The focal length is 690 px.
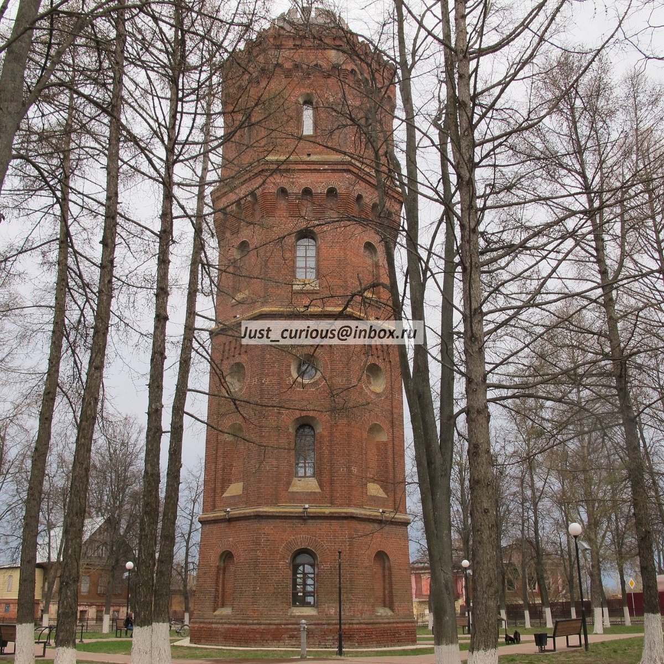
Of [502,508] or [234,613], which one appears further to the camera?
[502,508]

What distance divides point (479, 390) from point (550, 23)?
169 inches

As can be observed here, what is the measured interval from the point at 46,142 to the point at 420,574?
185 ft

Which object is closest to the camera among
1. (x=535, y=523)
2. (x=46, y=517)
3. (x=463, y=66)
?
(x=463, y=66)

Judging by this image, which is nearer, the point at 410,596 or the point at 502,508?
the point at 410,596

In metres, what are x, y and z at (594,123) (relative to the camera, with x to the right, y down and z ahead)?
(4.53, -3.59, 11.90)

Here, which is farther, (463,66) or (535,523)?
(535,523)

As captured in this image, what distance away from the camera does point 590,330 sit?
12.0 meters

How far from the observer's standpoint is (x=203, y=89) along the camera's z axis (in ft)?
35.4

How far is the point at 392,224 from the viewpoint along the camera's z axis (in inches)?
516

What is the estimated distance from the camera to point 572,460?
938 inches

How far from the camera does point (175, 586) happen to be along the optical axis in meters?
59.8

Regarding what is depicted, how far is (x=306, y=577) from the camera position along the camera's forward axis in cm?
1738

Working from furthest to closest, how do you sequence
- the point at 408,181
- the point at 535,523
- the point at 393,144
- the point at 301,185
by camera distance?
the point at 535,523, the point at 301,185, the point at 408,181, the point at 393,144

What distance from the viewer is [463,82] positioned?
28.2 ft

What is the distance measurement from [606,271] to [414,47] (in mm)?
5651

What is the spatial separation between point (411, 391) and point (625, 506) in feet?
43.6

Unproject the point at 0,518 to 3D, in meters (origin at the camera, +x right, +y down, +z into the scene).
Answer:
(-13.81, 7.79, 28.78)

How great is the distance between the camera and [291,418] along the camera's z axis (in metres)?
18.4

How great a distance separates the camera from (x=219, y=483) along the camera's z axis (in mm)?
18984

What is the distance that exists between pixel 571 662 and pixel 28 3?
13845 mm

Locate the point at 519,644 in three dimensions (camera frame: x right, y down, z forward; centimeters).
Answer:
(545, 911, 2009)

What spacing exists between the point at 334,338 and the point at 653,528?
11.0 m
